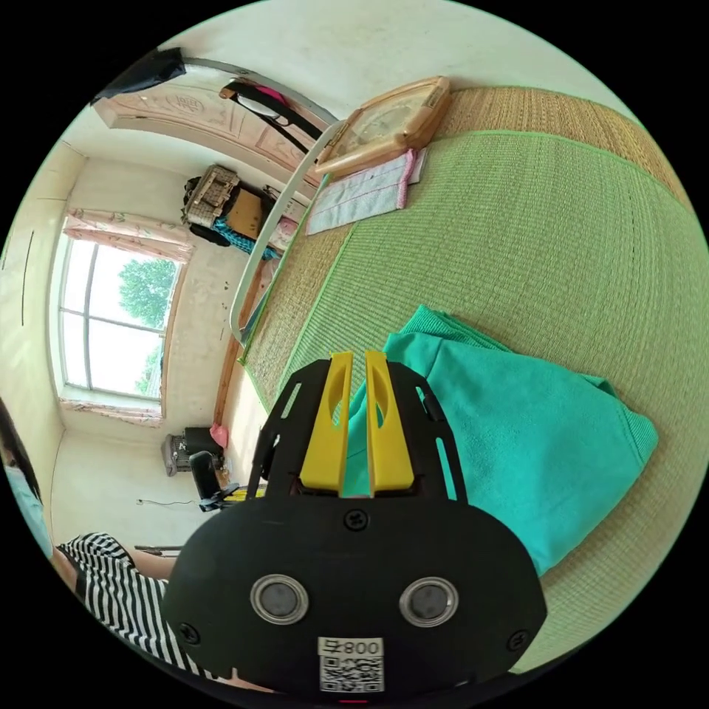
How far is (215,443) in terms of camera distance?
284.5 centimetres

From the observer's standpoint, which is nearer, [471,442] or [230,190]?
[471,442]

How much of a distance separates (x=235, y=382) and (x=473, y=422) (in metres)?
3.249

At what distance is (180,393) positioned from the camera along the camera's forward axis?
2537 millimetres

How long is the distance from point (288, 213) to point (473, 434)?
7.445 ft

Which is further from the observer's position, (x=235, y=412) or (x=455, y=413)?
(x=235, y=412)

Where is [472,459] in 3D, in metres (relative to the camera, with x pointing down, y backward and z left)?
(0.105, -0.182, -0.120)

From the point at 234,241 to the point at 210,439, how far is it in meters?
3.061

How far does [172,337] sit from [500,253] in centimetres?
339.2

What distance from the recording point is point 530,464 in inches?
5.72

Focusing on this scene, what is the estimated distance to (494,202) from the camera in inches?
8.20

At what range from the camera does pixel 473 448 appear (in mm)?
186

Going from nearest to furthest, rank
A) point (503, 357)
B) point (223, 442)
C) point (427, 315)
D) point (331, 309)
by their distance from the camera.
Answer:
point (503, 357)
point (427, 315)
point (331, 309)
point (223, 442)

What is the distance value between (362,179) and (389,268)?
0.305 m

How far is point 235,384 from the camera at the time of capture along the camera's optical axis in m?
2.813

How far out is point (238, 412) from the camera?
2608 millimetres

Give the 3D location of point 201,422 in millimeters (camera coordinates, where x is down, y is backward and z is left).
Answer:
(1124, -2943, 2745)

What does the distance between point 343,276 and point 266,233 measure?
0.422 metres

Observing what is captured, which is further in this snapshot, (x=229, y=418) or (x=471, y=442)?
(x=229, y=418)

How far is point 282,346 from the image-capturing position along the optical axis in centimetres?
52.8

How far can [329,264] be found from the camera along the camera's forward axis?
0.454 meters

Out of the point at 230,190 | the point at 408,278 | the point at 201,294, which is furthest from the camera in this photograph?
the point at 201,294

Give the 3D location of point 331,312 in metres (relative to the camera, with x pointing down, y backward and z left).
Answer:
(-0.093, -0.407, 0.052)
